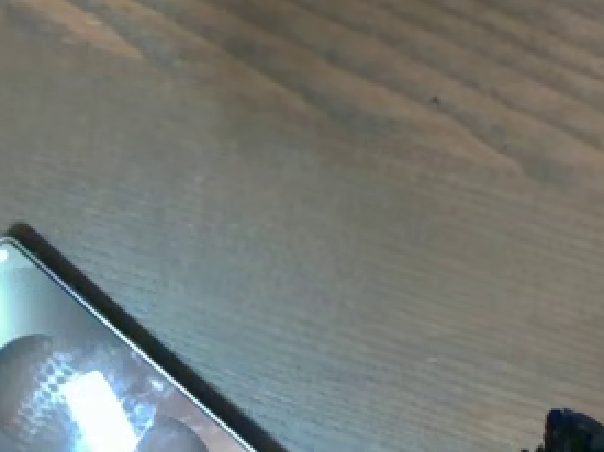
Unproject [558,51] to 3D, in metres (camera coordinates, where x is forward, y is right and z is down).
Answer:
(0.299, 0.104, -0.072)

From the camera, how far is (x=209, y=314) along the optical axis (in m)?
0.287

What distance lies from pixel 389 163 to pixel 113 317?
5.03 inches

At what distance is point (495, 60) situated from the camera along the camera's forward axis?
0.972ft

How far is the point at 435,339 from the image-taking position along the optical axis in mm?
299

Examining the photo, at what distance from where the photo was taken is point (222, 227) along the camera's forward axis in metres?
0.287

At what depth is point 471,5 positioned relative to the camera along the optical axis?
0.294 meters

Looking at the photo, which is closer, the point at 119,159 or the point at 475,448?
the point at 119,159

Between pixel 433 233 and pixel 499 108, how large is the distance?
0.189ft

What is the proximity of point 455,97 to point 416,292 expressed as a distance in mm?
81

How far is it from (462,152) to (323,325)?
90mm

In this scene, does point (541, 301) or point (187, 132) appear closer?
point (187, 132)

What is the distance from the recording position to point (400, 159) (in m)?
0.294

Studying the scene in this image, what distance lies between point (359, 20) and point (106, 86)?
0.105 m

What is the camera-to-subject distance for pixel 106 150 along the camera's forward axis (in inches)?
11.00

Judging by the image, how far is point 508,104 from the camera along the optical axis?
0.978 feet

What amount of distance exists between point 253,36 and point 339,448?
0.171m

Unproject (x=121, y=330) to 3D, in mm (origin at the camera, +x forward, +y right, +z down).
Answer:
(284, -73, 42)

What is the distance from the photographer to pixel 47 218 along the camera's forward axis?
0.278m

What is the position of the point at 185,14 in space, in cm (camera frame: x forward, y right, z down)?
(28.1, -4.7, -8.5)
